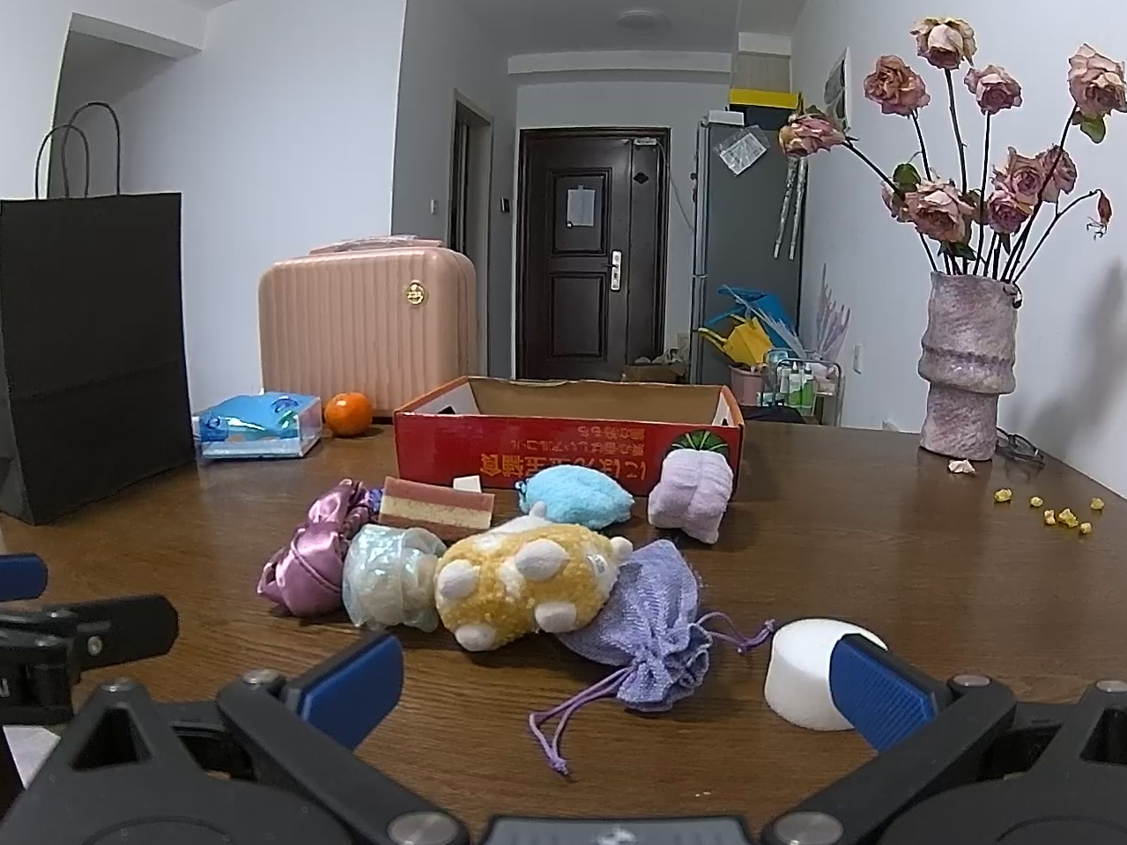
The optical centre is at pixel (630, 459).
Question: Hey, could you tell me where the white foam cylinder sits relative to the gripper camera? Give me x, y, z in inches, with the axes defined as x forward, y left, z up.
Answer: (11.2, -3.2, -3.7)

Question: Output the position of the lilac plush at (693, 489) relative to the camera: x, y, z in inches, axes x forward, y left, z up.
Answer: (18.8, -2.1, -0.1)

